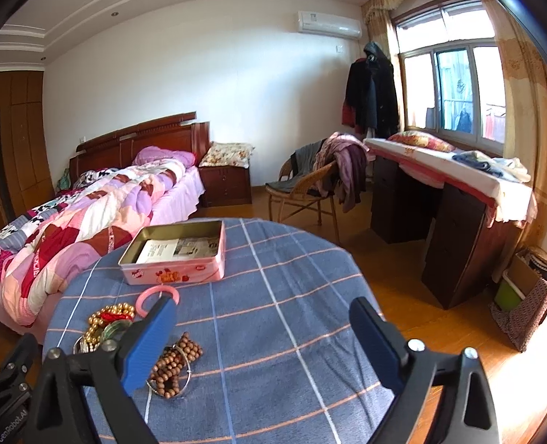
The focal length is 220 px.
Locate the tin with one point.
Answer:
(177, 254)

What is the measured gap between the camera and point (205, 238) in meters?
0.492

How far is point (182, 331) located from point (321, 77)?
285.5cm

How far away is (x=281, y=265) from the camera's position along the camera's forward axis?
39.6cm

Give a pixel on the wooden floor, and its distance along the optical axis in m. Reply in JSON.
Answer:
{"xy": [395, 266], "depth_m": 1.332}

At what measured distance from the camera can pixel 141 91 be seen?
2012mm

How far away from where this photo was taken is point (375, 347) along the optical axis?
72 mm

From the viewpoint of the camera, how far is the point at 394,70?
5.270ft

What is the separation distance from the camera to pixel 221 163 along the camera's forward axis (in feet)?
7.071

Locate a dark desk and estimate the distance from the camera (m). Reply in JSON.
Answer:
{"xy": [449, 222], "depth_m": 0.873}

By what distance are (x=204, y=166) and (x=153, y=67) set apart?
1.530m

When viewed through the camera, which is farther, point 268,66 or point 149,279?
point 268,66

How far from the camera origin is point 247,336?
25.7cm

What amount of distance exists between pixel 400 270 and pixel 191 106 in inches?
101.93

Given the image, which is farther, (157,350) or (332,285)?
(332,285)

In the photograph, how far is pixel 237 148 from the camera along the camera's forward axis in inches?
87.46

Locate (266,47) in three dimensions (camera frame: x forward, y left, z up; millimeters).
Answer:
(2046, 40, 2067)

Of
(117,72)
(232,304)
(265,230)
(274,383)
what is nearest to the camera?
(274,383)

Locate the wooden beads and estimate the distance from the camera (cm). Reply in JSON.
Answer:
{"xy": [175, 363], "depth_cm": 19.9}

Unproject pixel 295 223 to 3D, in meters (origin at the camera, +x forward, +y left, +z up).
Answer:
(1.914, -0.191, -0.009)

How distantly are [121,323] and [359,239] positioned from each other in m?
1.657
